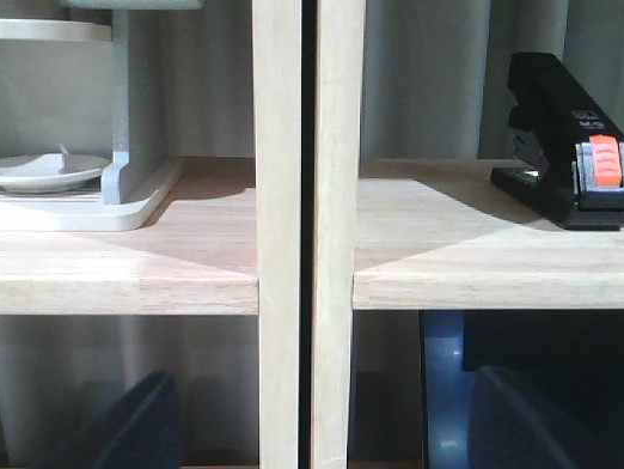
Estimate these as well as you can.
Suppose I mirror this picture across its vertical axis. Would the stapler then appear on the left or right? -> left
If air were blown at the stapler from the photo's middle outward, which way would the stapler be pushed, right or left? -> right
